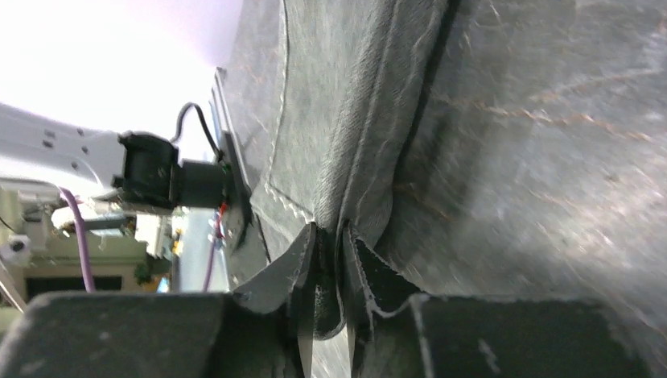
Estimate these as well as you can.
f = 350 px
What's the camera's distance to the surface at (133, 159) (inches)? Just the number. 14.9
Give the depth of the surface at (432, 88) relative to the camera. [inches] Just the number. 6.6
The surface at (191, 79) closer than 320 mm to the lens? No
